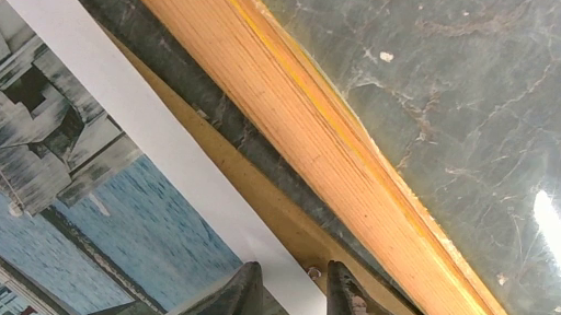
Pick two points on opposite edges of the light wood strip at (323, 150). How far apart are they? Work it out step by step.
True size ~ 2.2 cm
Edges: (299, 173), (357, 120)
Size in pixels = sqrt((357 - 299)**2 + (173 - 120)**2) = 79 px
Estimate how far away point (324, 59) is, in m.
0.128
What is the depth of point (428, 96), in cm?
13.5
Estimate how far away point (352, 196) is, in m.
0.136
